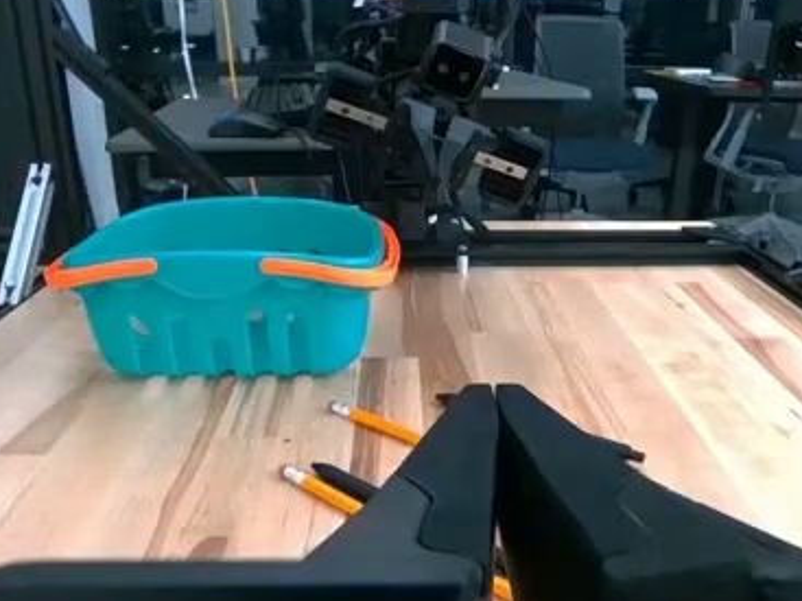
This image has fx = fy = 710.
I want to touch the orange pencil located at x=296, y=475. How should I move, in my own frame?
8.8cm left, 18.5cm down and 24.7cm forward, gripper frame.
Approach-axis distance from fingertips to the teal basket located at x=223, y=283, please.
Estimated 33.7cm.
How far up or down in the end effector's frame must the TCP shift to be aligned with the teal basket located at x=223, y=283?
The gripper's vertical error to the teal basket located at x=223, y=283, expressed in its own frame, is 10.1cm down.
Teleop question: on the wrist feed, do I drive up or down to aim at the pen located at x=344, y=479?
It has to go down to point at the pen located at x=344, y=479.
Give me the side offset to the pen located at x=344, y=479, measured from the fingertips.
It's 6.0cm left.
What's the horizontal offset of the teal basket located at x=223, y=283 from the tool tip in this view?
Maybe 14.5cm left.
